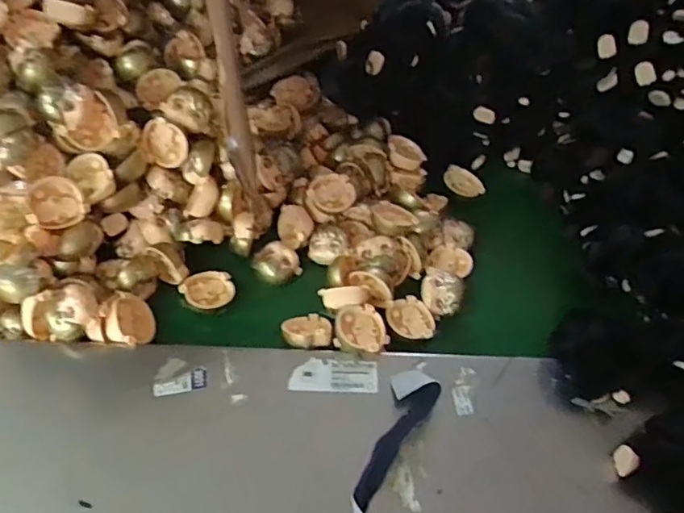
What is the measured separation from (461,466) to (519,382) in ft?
0.340

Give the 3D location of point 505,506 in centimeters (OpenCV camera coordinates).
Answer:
(12.8, 19.5, 41.2)

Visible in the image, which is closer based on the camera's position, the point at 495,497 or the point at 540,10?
the point at 495,497

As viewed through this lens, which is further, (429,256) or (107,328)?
(429,256)

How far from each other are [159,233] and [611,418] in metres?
0.467

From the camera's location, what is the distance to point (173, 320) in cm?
54.8

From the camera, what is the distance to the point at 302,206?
1.956 ft

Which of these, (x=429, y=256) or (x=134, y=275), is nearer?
(x=134, y=275)

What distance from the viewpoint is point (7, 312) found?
49.5cm

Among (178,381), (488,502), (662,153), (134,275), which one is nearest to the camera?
(488,502)

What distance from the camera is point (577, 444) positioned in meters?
0.451

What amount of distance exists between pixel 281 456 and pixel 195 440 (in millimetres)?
74

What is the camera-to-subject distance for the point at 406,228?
1.807 ft

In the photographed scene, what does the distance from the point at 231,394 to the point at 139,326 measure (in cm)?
12.1

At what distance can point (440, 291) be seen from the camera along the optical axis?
544mm

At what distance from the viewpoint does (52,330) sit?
471 mm

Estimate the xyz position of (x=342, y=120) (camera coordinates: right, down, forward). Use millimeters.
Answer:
(0, -167, 646)

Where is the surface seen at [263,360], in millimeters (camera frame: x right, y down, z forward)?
(-71, 94, 478)

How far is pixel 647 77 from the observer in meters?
0.601

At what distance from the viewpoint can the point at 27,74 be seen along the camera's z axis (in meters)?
0.500

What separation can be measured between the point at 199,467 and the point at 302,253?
0.240 metres

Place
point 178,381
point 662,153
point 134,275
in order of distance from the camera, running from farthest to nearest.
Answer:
1. point 662,153
2. point 134,275
3. point 178,381

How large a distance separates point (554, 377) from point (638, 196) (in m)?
0.220
